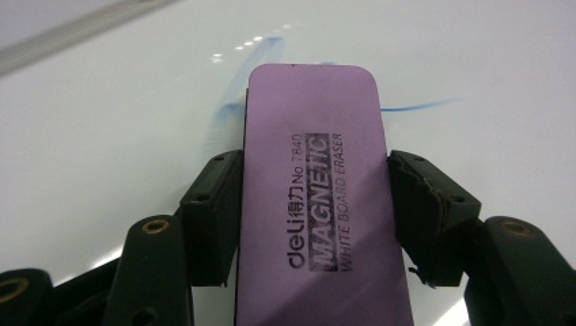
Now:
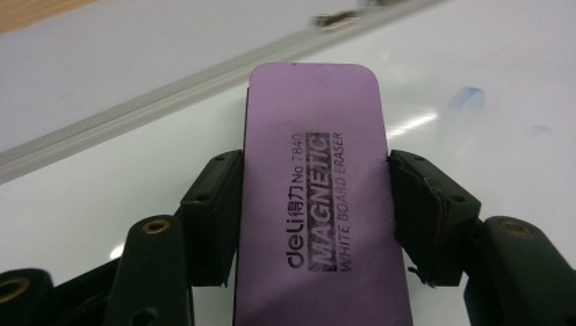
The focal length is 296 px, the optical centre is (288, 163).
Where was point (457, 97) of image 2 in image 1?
[263, 47]
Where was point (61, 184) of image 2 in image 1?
out of view
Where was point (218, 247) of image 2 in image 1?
on the gripper
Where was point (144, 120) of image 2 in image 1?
out of view
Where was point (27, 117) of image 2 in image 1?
out of view
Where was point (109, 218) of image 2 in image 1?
out of view
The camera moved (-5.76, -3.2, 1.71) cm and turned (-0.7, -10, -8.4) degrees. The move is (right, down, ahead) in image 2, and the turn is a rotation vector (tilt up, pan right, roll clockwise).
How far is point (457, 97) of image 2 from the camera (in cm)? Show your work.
In image 1: (263, 47)
Lens distortion: small
Corrected for the turn = (263, 47) rotated by (0.7, 10, 8.4) degrees = (332, 44)
Disparity in x = 332 - 457 = -125 px
Pixels from centre = 332 - 288 = 44 px
Depth = (focal length * move right - pixels from centre * move ahead) / disparity = (296 * (-5.76) - 44 * 1.71) / (-125) = (-1704.96 - 75.24) / (-125) = -1780.2 / (-125) = 14.2 cm
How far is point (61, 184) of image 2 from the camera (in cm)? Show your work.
In image 1: out of view, so can't triangulate
Depth ≈ 14.2 cm
